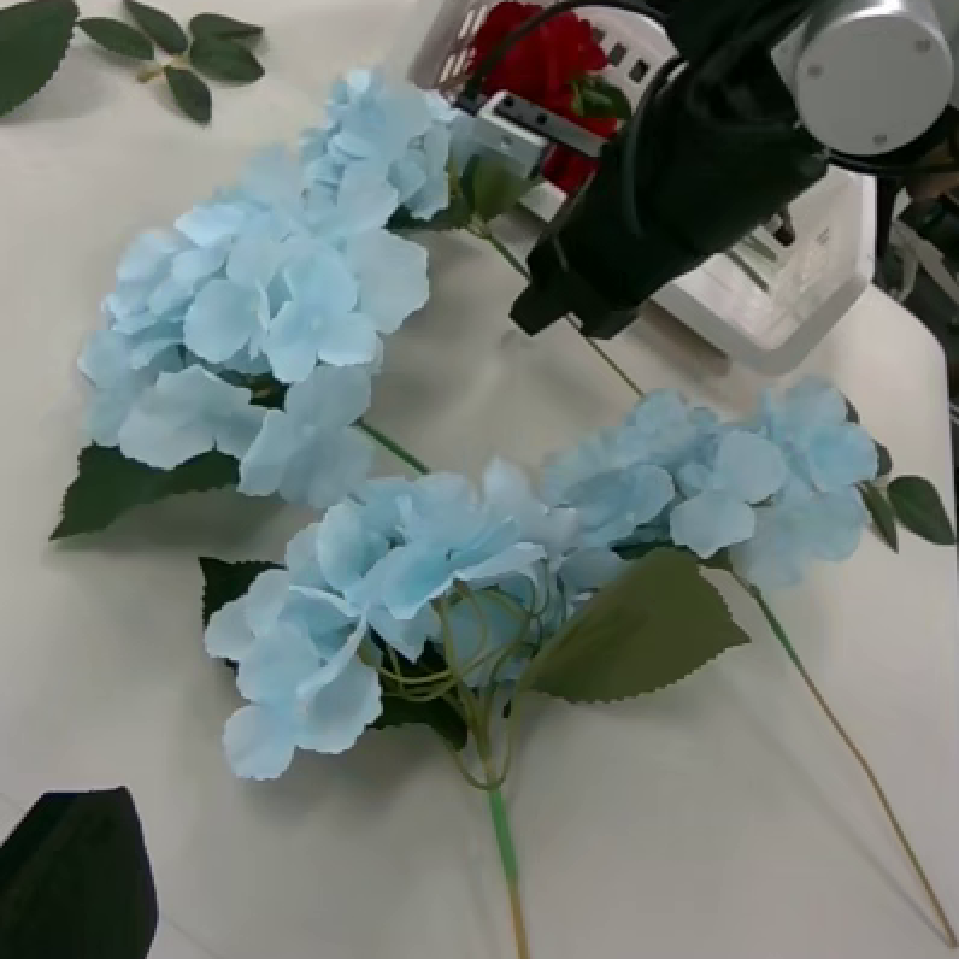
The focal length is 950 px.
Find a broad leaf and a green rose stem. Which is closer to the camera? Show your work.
Broad leaf: pixel (663, 615), depth ≈ 38.8 cm
Green rose stem: pixel (495, 244), depth ≈ 64.6 cm
Depths: 38.8 < 64.6
Answer: broad leaf
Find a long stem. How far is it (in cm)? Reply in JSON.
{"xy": [866, 769], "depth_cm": 47.8}
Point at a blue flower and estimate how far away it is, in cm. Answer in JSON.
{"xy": [312, 449], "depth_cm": 35.9}
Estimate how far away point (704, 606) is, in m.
0.388
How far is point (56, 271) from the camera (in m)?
0.424
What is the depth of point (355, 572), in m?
0.320
